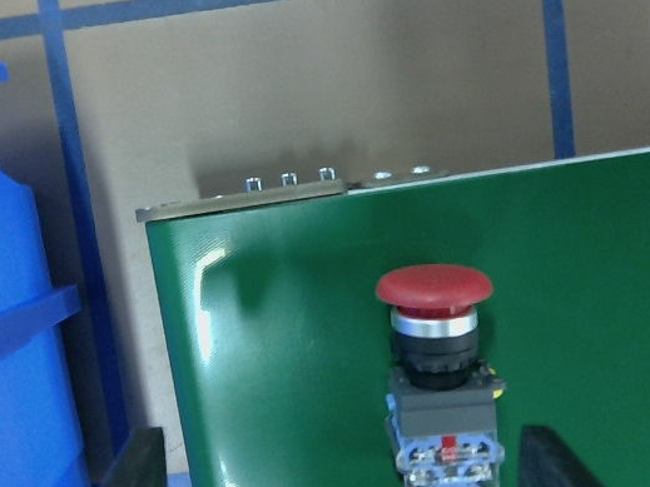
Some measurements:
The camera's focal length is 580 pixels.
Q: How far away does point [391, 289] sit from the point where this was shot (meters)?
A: 0.218 meters.
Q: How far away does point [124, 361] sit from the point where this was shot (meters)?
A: 0.296 meters.
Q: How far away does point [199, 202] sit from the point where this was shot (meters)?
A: 0.217 meters.
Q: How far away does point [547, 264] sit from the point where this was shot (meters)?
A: 0.226 meters.
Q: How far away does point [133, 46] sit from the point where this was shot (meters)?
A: 0.276 meters.
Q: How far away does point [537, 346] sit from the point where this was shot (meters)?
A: 0.230 meters.
